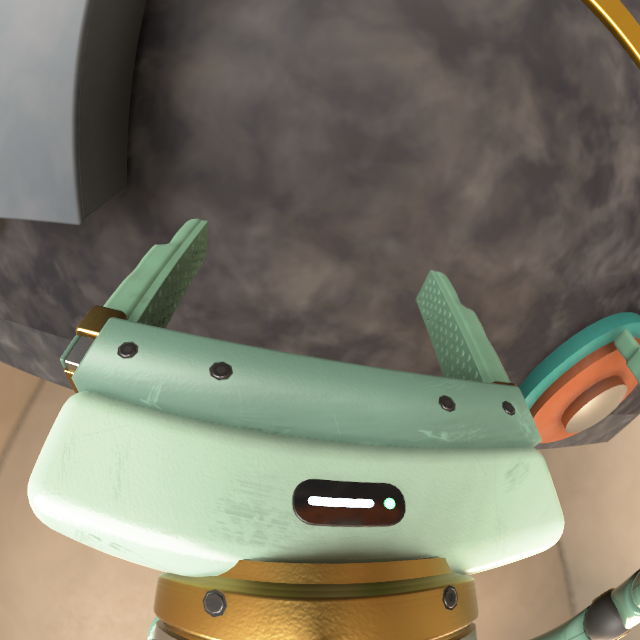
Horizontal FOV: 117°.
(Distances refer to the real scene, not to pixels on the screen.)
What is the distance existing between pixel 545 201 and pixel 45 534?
1815mm

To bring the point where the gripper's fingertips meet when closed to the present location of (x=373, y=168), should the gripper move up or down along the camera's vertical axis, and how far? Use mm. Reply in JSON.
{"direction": "up", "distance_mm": 59}

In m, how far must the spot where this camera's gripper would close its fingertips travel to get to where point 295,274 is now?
0.065

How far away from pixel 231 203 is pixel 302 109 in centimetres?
7.1

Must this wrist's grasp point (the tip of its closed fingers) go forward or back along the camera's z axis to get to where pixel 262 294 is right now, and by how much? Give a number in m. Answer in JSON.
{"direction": "forward", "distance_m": 0.074}

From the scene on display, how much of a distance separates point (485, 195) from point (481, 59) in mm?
87

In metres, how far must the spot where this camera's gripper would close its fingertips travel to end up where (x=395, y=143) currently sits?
0.083

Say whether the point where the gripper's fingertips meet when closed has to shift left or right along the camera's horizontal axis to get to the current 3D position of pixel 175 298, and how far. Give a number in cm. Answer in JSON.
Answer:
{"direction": "left", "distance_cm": 5.5}

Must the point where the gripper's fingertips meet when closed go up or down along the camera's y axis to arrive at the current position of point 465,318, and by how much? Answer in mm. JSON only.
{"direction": "down", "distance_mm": 28}

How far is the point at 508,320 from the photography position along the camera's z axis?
0.783ft

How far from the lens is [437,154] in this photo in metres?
0.157

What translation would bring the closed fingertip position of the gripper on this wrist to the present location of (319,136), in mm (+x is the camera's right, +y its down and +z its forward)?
(0, -73, 4)

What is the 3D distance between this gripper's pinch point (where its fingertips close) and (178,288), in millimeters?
68

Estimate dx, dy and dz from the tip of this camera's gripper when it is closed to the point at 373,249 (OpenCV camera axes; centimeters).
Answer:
(3.5, -1.7, 5.0)

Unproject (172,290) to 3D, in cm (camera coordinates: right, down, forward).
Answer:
(-5.3, -1.1, 10.4)

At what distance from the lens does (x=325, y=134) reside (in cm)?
15.3

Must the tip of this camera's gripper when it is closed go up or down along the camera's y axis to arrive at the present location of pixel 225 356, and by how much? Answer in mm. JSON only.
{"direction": "down", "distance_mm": 36}

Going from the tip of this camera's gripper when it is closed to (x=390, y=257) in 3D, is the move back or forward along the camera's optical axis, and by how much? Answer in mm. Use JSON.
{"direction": "forward", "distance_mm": 54}

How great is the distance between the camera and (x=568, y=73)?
0.108 m

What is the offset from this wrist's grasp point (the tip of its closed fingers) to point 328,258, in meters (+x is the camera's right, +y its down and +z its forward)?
(0.006, -0.012, 0.055)
